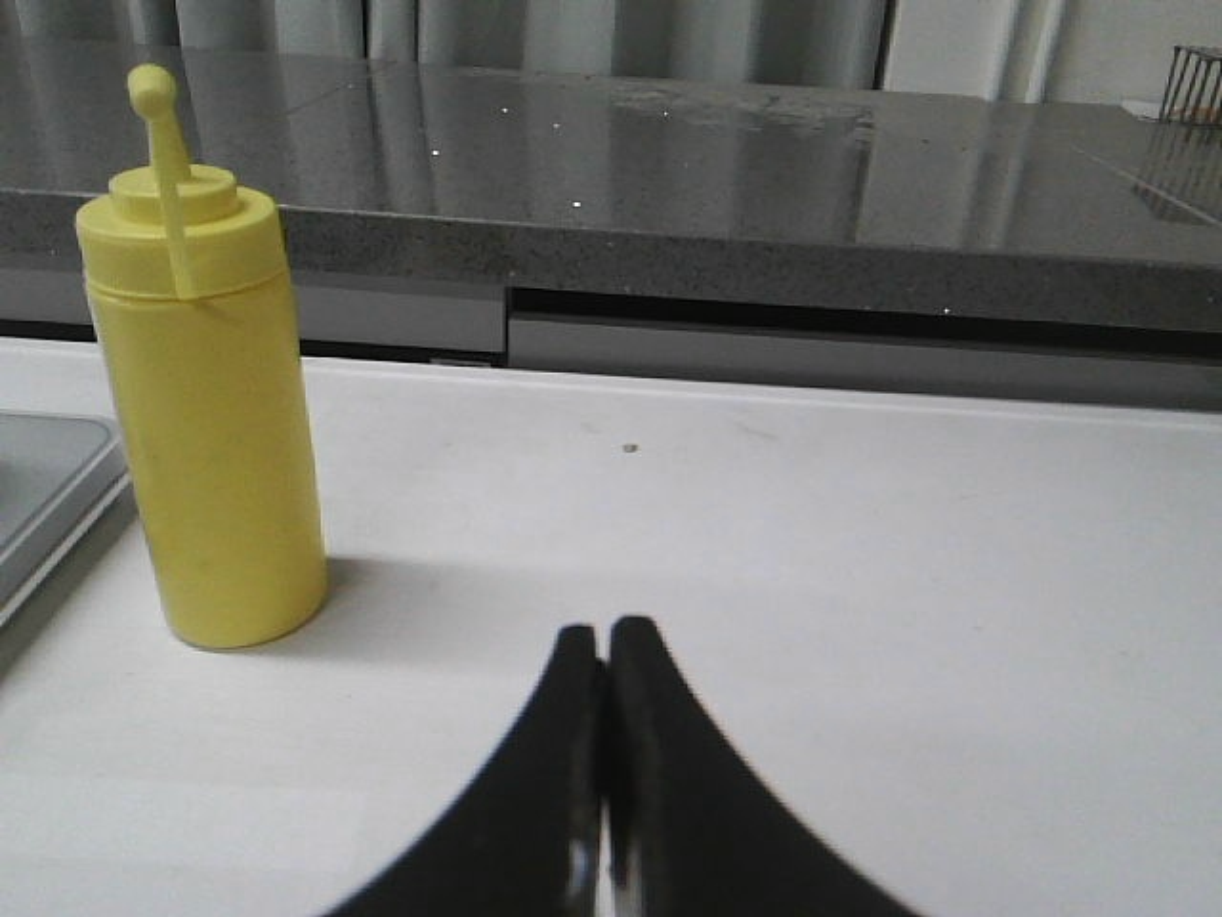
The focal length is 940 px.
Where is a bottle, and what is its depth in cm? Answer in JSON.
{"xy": [207, 413], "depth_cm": 30.9}
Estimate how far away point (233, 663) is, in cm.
35.4
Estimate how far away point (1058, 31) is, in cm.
103.0
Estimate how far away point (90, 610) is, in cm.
37.7
